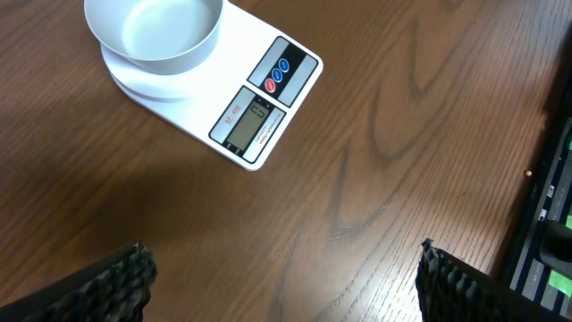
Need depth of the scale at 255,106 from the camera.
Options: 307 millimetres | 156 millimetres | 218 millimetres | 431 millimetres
307 millimetres
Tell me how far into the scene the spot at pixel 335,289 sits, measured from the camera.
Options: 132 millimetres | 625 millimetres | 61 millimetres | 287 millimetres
287 millimetres
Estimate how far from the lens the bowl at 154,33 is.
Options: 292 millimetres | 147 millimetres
292 millimetres
